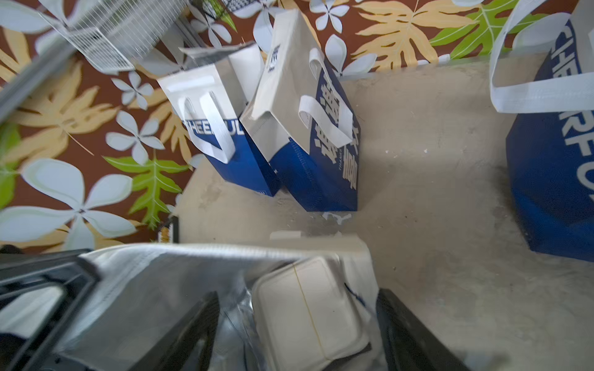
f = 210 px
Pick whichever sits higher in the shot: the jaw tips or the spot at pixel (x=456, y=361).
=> The jaw tips are higher in the shot.
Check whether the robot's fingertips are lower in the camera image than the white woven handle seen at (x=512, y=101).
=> Yes.
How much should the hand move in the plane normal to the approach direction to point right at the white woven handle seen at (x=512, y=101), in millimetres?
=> Aligning the claw with the white woven handle seen at (x=512, y=101) in the tool frame takes 216 mm to the right and 65 mm up.
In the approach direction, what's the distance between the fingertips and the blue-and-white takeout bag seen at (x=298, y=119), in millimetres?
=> Something like 210 mm.
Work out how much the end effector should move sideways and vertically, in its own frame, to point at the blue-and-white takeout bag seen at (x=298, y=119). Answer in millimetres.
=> Go 1 mm to the right and 39 mm up.
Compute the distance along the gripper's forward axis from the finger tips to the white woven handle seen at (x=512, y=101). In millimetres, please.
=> Around 161 mm to go.
